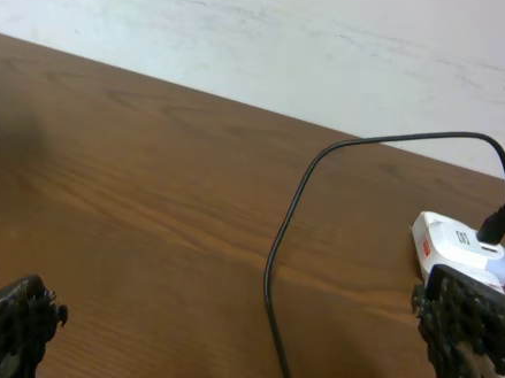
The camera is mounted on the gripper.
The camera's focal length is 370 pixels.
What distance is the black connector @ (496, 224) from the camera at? About 12.3 inches
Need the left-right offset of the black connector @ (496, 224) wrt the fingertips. Right 8.9 inches
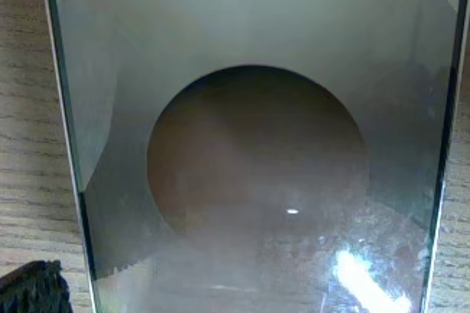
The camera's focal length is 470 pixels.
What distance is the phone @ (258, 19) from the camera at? About 3.4 inches
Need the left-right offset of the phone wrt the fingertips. Left 0.3 inches
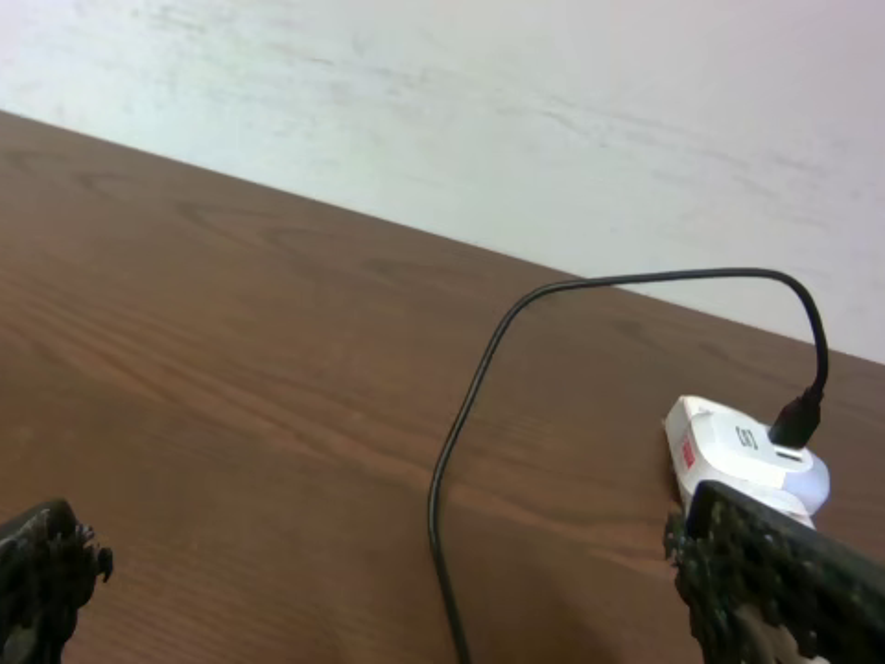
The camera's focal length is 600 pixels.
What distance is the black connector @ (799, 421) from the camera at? About 12.3 inches
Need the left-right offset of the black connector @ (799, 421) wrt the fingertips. Right 8.9 inches
